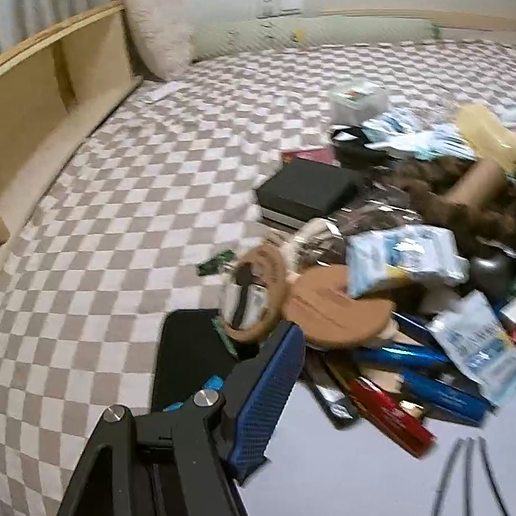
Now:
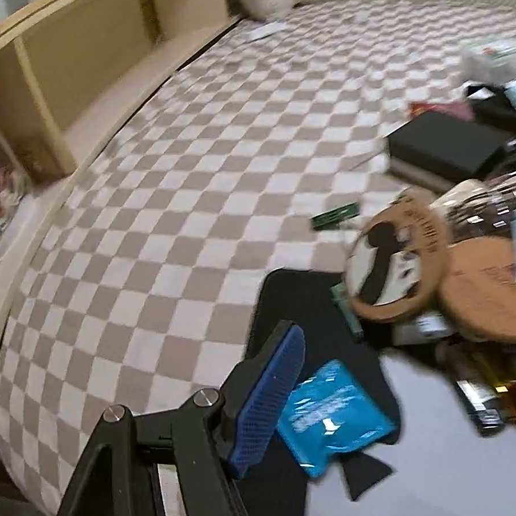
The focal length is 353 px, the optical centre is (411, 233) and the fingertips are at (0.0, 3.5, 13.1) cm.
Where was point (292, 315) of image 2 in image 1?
[186, 345]
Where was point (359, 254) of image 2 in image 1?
[228, 291]
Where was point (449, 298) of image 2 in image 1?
[290, 318]
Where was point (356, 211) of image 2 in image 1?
[233, 256]
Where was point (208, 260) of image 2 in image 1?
[121, 308]
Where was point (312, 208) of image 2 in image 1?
[199, 257]
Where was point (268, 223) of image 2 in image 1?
[165, 273]
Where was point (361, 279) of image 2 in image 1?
[231, 310]
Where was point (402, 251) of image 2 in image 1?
[254, 285]
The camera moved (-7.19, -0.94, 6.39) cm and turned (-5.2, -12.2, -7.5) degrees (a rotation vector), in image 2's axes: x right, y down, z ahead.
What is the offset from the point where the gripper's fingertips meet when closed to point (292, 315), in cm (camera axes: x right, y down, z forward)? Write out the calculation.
Match in image 1: (186, 345)
Lens distortion: too large to triangulate
Depth ~ 27.1 cm
Right of the camera ~ -9.7 cm
Down from the camera ~ 6.7 cm
Offset = (right, down, depth) - fingertips = (-9.7, 6.7, 27.1) - (0.0, 3.5, 13.1) = (-9.7, 3.2, 14.0) cm
Would the fingertips close on that exact spot? no
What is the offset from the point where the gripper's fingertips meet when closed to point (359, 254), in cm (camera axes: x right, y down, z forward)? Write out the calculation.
Match in image 1: (228, 291)
Lens distortion: too large to triangulate
Depth ~ 28.5 cm
Right of the camera = (x - centre x) * depth / focal length = (359 - 411) * 28.5 / 353 = -4.2 cm
Down from the camera = (y - centre y) * depth / focal length = (254 - 233) * 28.5 / 353 = 1.7 cm
Offset = (right, down, depth) - fingertips = (-4.2, 1.7, 28.5) - (0.0, 3.5, 13.1) = (-4.2, -1.8, 15.4) cm
Would the fingertips close on that exact spot? no
